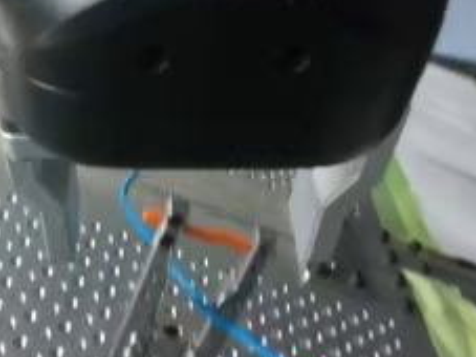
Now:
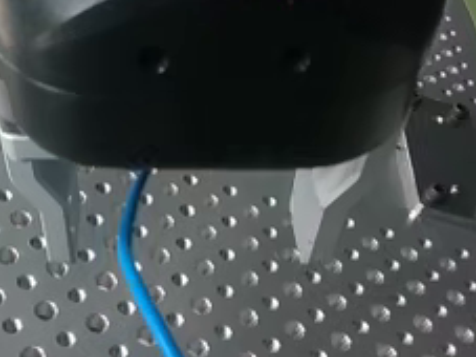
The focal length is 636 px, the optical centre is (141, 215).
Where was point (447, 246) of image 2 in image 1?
[326, 300]
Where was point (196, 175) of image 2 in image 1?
[153, 242]
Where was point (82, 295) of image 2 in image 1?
[74, 305]
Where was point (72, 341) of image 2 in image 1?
[67, 330]
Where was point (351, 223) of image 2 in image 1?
[261, 280]
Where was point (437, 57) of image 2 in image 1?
hidden
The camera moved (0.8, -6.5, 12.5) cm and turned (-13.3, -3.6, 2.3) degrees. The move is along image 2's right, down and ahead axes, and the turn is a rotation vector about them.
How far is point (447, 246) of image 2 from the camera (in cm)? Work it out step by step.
In image 1: (326, 300)
Lens distortion: small
With the camera's turn undone = (326, 300) rotated by (13.3, 3.6, -2.3) degrees = (370, 143)
Parallax in y = 143 − 246 = -103 px
Pixels from centre = 143 − 215 = -72 px
Depth = (focal length × move down − pixels from centre × move ahead) / parallax = (636 × (-6.5) − (-72) × 12.5) / (-103) = (-4134 − (-900)) / (-103) = -3234 / (-103) = 31.4 cm
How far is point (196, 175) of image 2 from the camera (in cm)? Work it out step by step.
In image 1: (153, 242)
Lens distortion: small
With the camera's turn undone = (153, 242) rotated by (13.3, 3.6, -2.3) degrees = (192, 91)
Parallax in y = 91 − 175 = -84 px
Pixels from centre = 91 − 215 = -124 px
Depth = (focal length × move down − pixels from centre × move ahead) / parallax = (636 × (-6.5) − (-124) × 12.5) / (-84) = (-4134 − (-1550)) / (-84) = -2584 / (-84) = 30.8 cm
